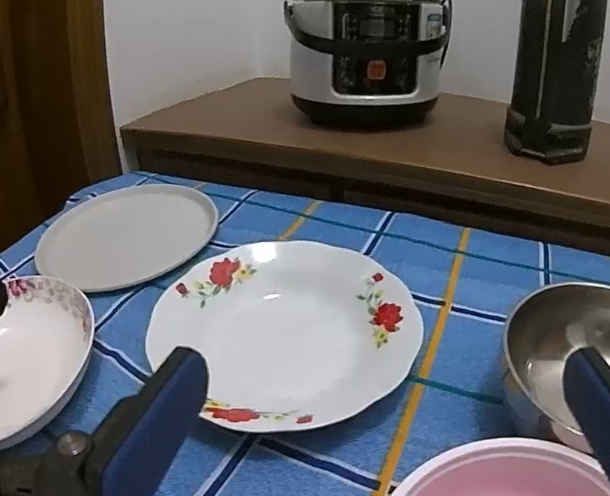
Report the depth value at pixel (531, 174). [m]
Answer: Depth: 0.398m.
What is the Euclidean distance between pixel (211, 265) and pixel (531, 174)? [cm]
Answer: 32.7cm
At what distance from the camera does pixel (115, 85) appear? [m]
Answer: Approximately 0.577m.
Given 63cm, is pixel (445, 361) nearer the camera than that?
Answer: Yes.
